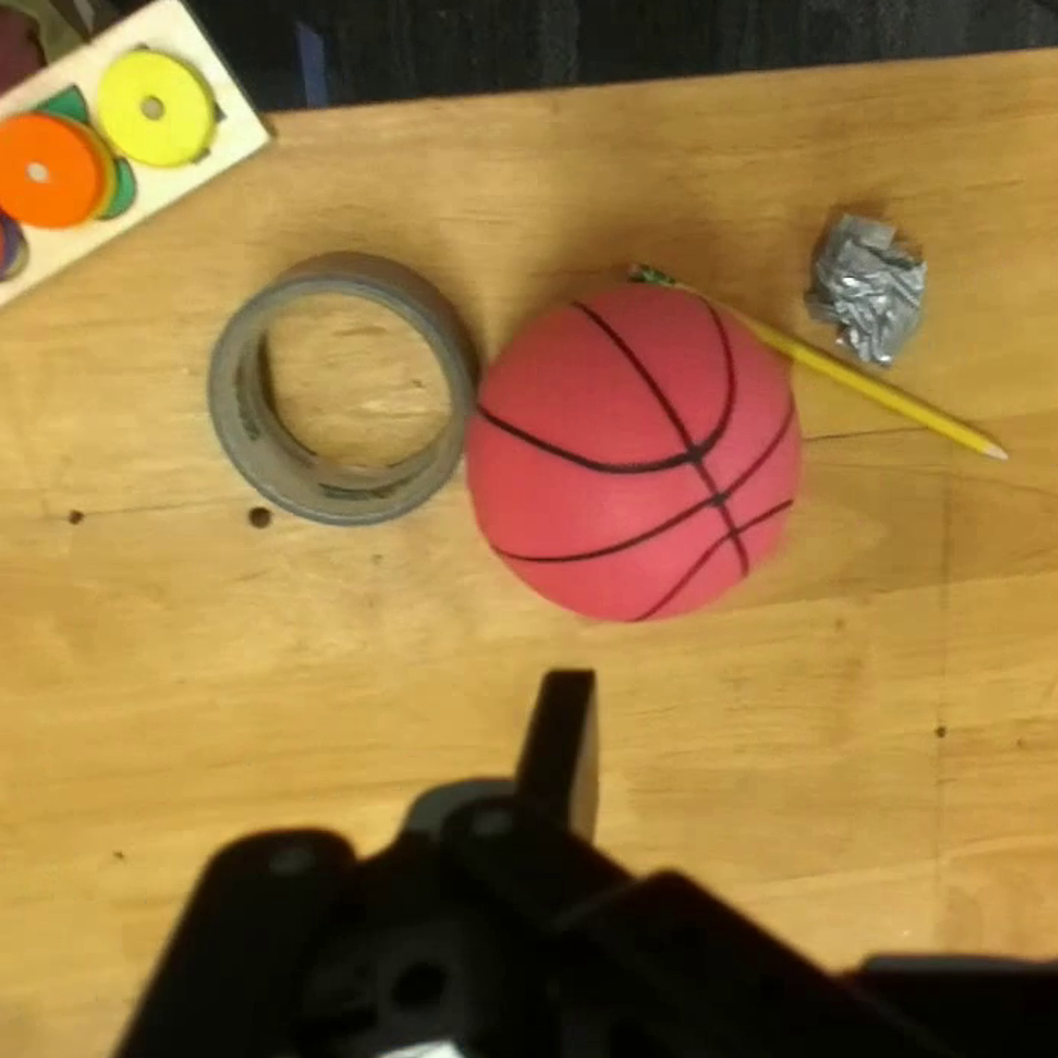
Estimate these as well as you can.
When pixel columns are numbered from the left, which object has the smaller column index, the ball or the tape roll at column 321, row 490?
the tape roll
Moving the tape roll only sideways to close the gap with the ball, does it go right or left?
right
